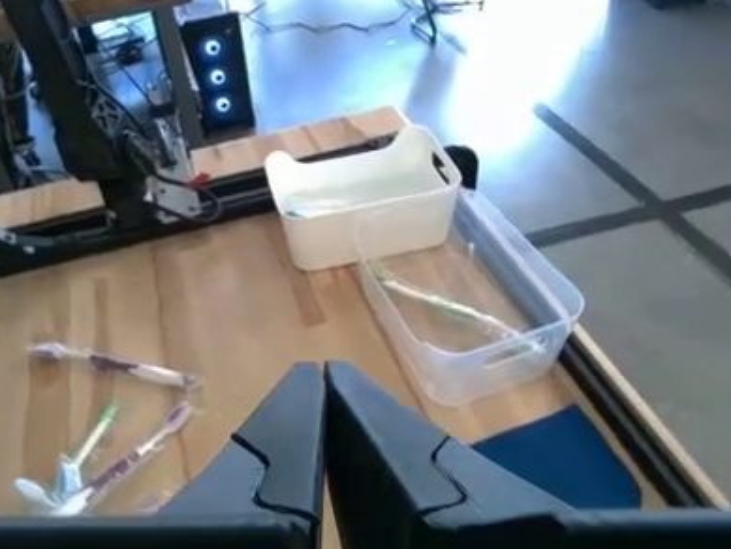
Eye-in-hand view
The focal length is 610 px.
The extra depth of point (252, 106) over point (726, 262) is 62 centimeters.
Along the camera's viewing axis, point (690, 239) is 198 centimeters out.
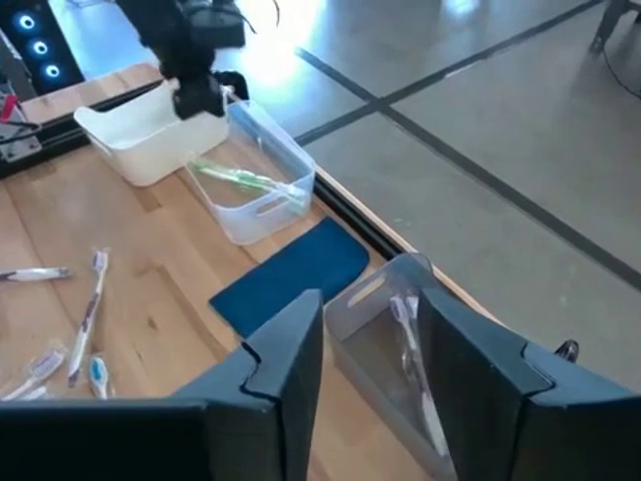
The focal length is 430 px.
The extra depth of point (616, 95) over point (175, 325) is 175 centimeters.
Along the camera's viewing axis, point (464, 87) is 230 centimeters out.
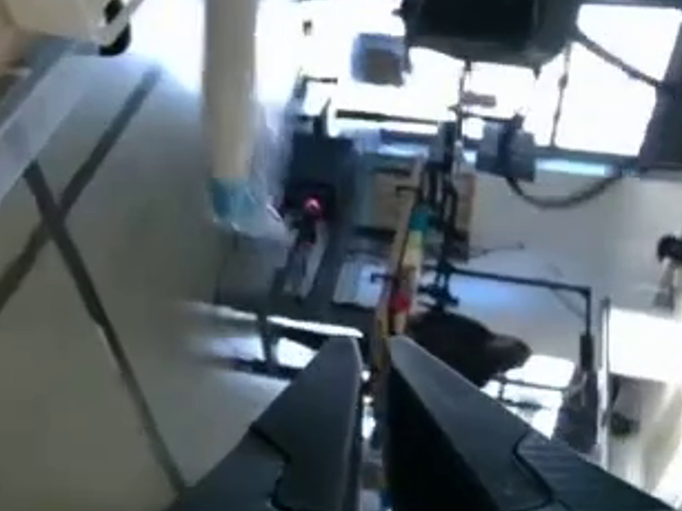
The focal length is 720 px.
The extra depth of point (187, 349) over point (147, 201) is 58 centimeters.
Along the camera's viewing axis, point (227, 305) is 356 centimeters out.
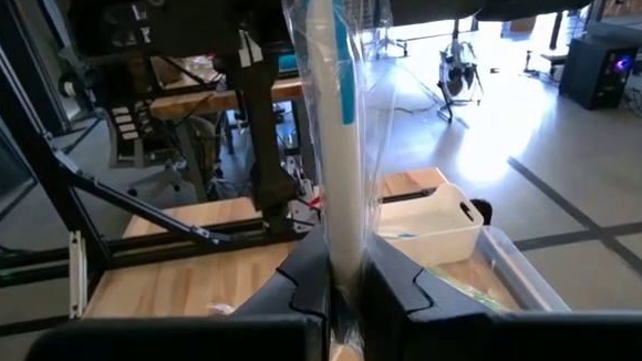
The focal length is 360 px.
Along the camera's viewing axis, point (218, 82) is 168 centimeters out.
